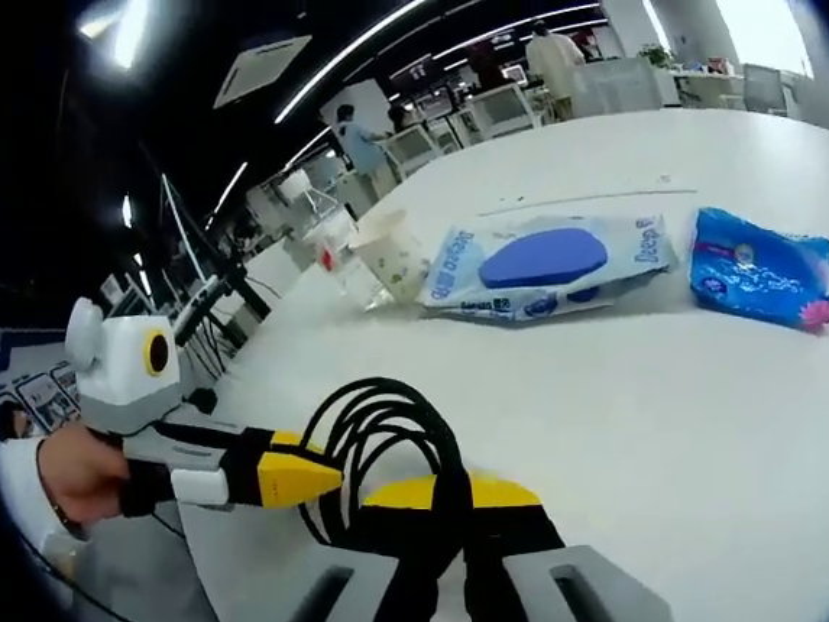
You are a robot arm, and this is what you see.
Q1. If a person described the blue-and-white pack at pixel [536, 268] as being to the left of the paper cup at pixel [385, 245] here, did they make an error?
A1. yes

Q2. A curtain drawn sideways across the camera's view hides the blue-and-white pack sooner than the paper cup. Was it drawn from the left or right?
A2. right

